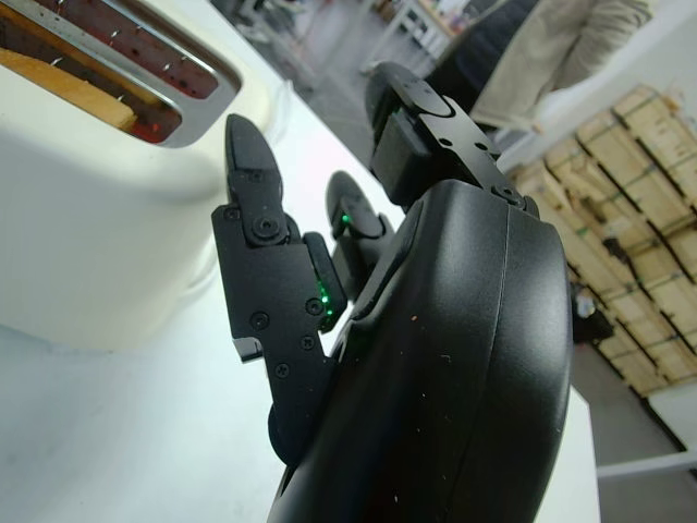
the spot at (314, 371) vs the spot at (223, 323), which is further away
The spot at (223, 323).
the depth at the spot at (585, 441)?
574 millimeters.
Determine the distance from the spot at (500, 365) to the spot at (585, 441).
728 millimeters.
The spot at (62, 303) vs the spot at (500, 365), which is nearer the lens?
The spot at (500, 365).
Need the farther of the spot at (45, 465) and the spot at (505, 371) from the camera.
The spot at (45, 465).
